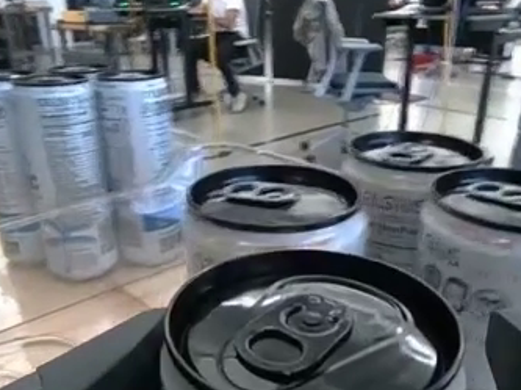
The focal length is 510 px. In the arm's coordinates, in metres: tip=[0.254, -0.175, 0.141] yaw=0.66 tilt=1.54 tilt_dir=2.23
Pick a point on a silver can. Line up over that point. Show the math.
Silver can: at (310, 384)
Where the gripper would land: (331, 332)
Error right in the image ≈ -0.006 m
Error up in the image ≈ -0.026 m
Image right, in the arm's axes = (cos(yaw), sin(yaw)) = (cos(0.66), sin(0.66)) = (0.790, 0.613)
Image up, in the arm's axes = (-sin(yaw), cos(yaw)) = (-0.613, 0.790)
Move = error right × image right + error up × image up = -0.006 × (0.790, 0.613) + (-0.026) × (-0.613, 0.790) = (0.011, -0.024) m
New position = tip + move = (0.254, -0.175) + (0.011, -0.024) = (0.265, -0.199) m
Length of the move = √(0.011² + (-0.024)²) = 0.026 m
Lined up before the move (within 0.02 m)? 0.026 ≥ 0.02, so no
